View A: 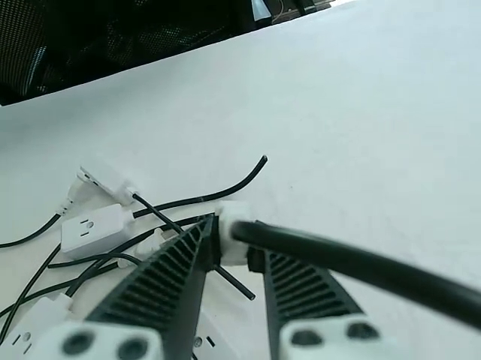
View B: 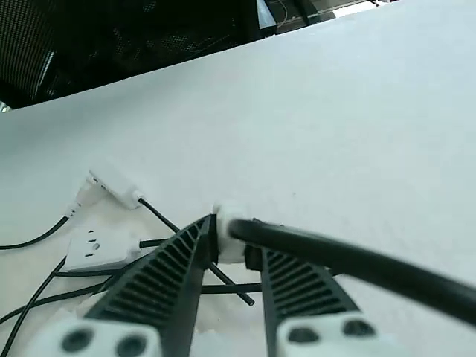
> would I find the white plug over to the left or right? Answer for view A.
left
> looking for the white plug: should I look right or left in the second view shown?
left
